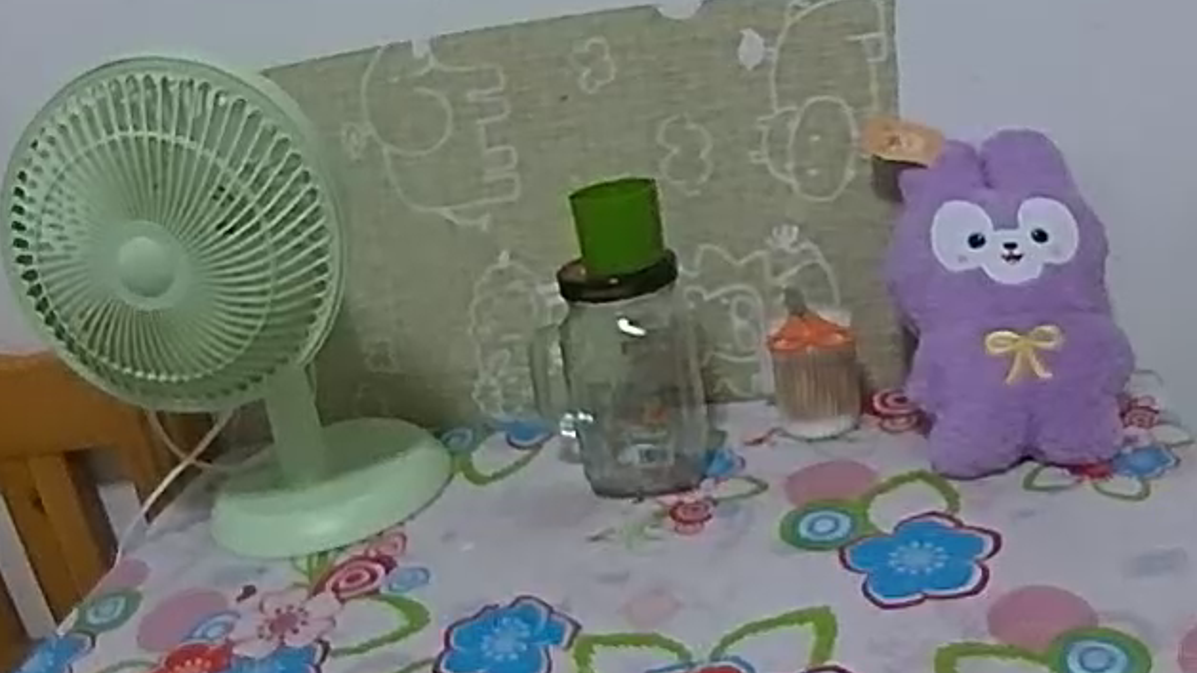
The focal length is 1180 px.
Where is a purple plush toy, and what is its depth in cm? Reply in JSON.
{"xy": [1022, 363], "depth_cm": 66.9}
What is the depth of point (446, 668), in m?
0.568
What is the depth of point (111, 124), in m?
0.547
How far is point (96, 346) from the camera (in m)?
0.602
